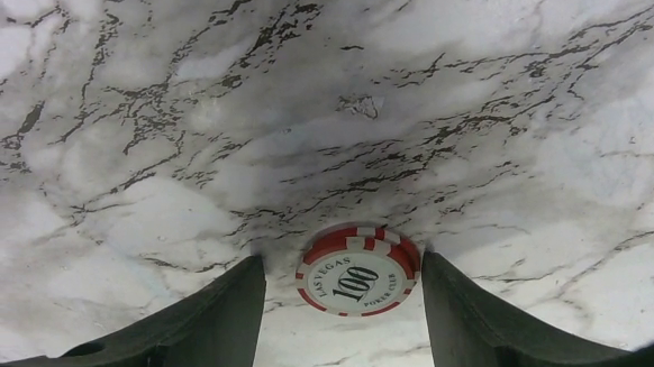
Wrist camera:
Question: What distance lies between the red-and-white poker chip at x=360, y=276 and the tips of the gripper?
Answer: 0.009 m from the fingertips.

